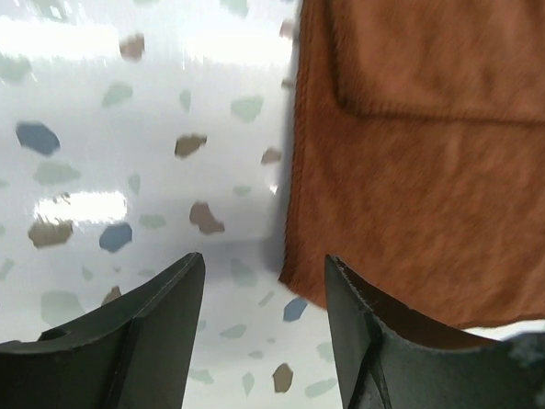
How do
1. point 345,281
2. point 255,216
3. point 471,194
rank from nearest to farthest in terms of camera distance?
point 345,281
point 255,216
point 471,194

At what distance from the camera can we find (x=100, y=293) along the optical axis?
169 mm

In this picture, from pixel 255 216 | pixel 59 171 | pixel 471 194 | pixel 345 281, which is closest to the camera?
pixel 345 281

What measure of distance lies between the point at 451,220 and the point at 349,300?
13.7 centimetres

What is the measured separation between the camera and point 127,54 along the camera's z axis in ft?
0.478

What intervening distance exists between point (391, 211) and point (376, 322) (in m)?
0.123

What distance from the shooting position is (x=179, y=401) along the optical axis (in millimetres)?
115

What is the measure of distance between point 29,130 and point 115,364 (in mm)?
117

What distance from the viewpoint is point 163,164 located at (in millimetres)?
161

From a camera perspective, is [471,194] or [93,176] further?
[471,194]

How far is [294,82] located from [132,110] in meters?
0.072

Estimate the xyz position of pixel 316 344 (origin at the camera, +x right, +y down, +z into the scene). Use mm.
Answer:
(26, 82, 209)

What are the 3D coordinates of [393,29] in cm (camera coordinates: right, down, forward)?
(5.8, -8.3, 16.7)

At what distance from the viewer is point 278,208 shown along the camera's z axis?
180mm

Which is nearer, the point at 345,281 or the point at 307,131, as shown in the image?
the point at 345,281

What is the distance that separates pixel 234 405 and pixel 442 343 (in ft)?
0.587

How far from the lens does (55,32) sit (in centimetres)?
13.8

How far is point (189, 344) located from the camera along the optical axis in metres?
0.126

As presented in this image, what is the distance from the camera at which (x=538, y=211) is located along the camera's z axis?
0.221m

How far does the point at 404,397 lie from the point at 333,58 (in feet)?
0.479

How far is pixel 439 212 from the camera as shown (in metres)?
0.201

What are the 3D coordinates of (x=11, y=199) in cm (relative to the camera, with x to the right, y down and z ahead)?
(-10.8, -0.2, 15.0)

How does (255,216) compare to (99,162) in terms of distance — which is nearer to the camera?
(99,162)
